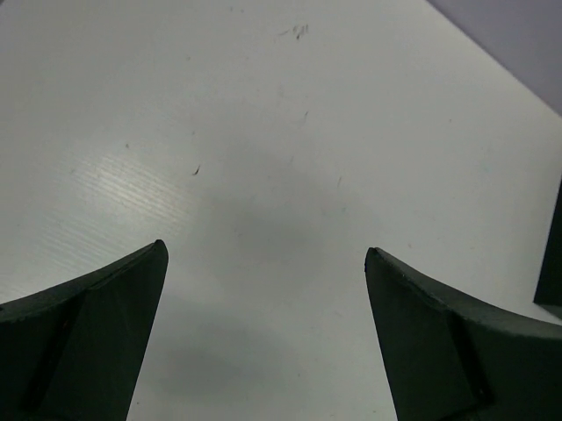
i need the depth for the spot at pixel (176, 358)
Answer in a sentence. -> The z-distance from the camera to the spot at pixel (176, 358) is 329 mm.
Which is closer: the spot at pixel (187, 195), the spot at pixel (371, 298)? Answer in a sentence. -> Of the spot at pixel (187, 195) and the spot at pixel (371, 298), nearest the camera position is the spot at pixel (371, 298).
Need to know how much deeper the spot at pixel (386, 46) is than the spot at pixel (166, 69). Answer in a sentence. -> The range offset of the spot at pixel (386, 46) beyond the spot at pixel (166, 69) is 103 mm.
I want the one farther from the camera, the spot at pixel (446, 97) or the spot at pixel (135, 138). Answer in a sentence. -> Looking at the spot at pixel (446, 97) and the spot at pixel (135, 138), the one further back is the spot at pixel (446, 97).
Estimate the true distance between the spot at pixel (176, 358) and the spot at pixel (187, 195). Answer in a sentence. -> Taking depth into account, the spot at pixel (176, 358) and the spot at pixel (187, 195) are 159 mm apart.
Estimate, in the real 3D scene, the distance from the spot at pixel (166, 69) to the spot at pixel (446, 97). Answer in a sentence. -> The straight-line distance between the spot at pixel (166, 69) and the spot at pixel (446, 97) is 378 mm.
